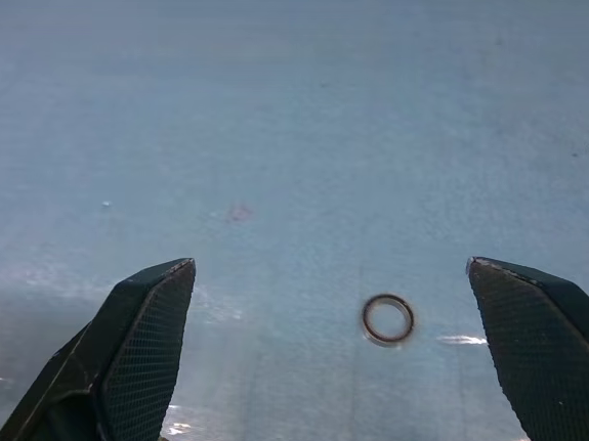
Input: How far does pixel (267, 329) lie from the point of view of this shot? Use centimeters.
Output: Roughly 19.7 centimeters.
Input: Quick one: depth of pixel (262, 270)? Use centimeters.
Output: Roughly 21.1 centimeters.
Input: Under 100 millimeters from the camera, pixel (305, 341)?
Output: No.
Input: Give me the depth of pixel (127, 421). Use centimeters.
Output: Roughly 6.7 centimeters.
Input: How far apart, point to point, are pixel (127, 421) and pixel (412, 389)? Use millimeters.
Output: Roughly 142 millimeters.
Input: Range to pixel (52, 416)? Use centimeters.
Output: Roughly 5.7 centimeters.
